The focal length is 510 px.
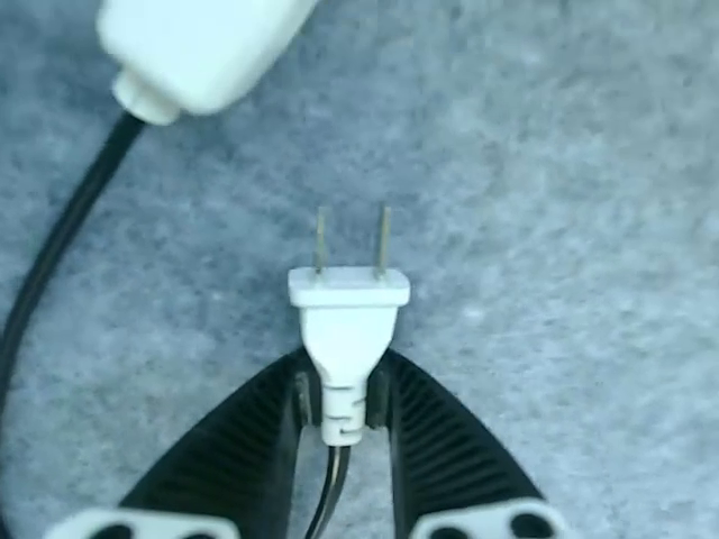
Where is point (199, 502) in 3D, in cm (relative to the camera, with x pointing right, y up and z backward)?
(-2.8, -3.7, -8.2)

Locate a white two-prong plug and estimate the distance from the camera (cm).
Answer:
(347, 298), 10.7 cm

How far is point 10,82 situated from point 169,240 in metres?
0.047

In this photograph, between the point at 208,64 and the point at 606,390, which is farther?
the point at 606,390

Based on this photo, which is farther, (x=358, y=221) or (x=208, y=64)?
(x=358, y=221)

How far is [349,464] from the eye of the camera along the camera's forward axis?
145 mm

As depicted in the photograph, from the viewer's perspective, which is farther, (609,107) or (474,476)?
(609,107)

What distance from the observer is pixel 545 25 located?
4.24 inches

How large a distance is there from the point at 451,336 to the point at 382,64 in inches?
2.69

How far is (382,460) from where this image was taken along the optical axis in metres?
0.144

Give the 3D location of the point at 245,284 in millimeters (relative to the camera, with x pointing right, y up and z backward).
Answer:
(-32, -4, -127)

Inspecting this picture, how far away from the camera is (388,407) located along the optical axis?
112 millimetres

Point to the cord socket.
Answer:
(197, 51)

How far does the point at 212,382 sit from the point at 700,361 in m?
0.130

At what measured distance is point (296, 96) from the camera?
0.111 meters

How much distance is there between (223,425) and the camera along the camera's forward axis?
0.097 meters

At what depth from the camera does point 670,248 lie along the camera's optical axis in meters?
0.125

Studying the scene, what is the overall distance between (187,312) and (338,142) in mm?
58

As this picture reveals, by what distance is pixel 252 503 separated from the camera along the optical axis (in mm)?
83
